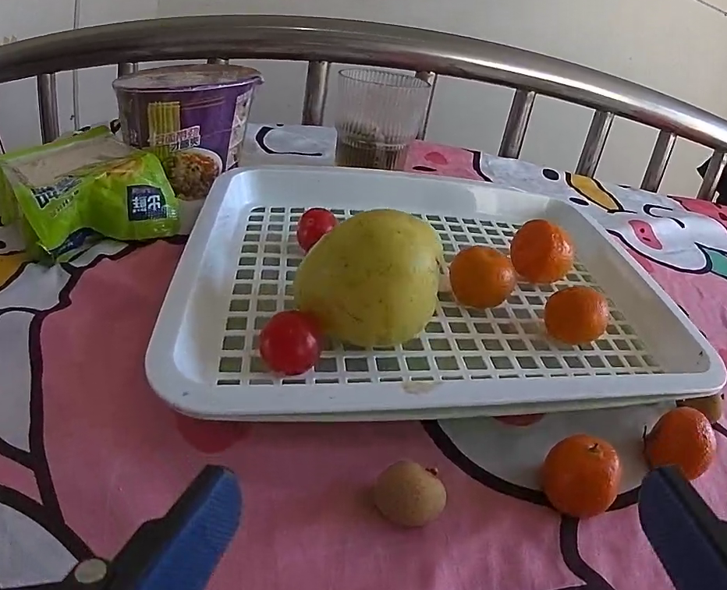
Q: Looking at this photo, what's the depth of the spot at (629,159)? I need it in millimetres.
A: 1687 millimetres
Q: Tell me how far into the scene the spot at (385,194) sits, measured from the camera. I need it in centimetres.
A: 39.2 centimetres
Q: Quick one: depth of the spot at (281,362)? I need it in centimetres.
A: 21.4 centimetres
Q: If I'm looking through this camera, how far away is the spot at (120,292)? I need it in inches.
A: 10.7 inches
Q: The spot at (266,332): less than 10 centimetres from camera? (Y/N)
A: N
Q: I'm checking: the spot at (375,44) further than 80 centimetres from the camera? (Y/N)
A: N
